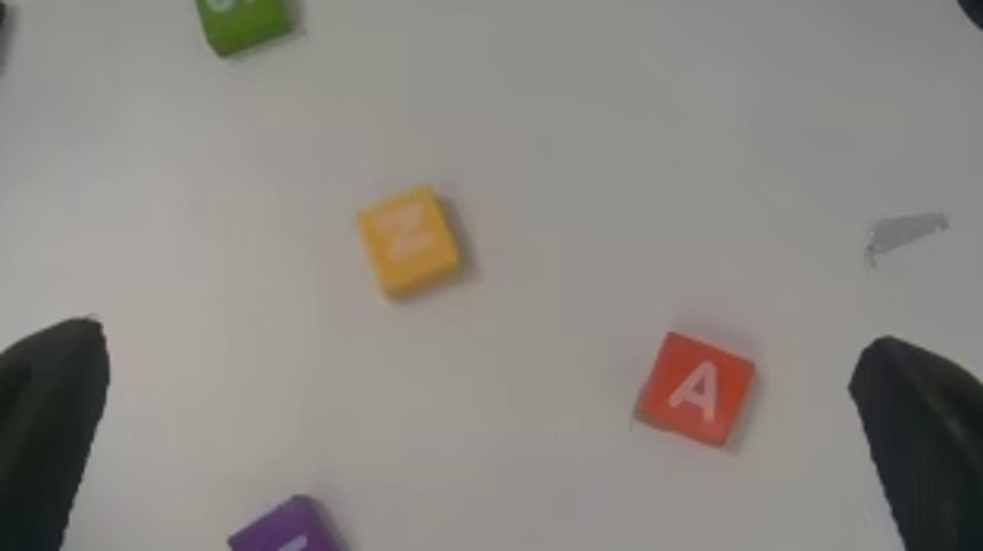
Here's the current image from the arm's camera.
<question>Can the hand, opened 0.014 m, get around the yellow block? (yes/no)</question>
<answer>no</answer>
